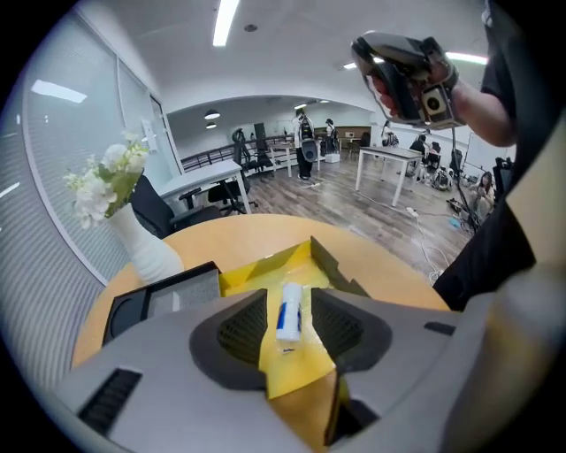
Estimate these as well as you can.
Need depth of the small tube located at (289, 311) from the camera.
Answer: 0.17 m
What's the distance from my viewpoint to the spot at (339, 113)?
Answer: 4.67 m
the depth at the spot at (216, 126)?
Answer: 3.84 m
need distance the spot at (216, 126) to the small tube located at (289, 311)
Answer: 5.80 m
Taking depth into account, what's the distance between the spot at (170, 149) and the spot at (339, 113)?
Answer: 6.46 m
